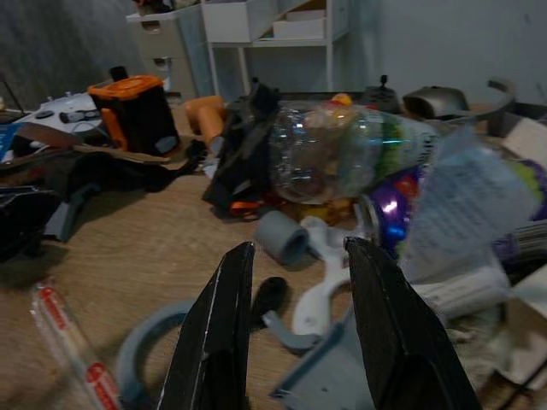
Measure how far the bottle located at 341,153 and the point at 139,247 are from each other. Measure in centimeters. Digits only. 18.9
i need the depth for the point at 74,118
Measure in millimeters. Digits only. 525
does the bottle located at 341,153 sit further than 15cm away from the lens yep
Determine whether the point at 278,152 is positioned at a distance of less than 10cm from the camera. nope
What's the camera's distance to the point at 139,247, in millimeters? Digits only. 299
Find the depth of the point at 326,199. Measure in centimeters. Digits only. 24.6
